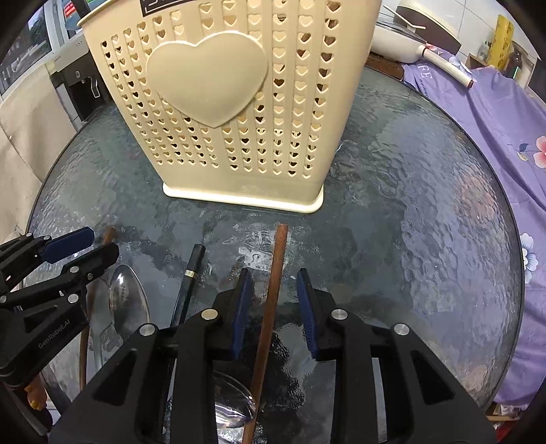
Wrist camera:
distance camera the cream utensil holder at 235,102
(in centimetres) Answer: roughly 8.5 cm
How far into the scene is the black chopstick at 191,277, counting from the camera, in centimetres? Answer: roughly 12.5 cm
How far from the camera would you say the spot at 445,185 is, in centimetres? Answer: roughly 18.0 cm
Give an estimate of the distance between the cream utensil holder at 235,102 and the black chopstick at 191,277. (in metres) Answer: roughly 0.105 m
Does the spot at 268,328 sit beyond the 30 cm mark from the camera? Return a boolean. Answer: false
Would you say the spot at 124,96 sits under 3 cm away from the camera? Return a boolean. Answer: false
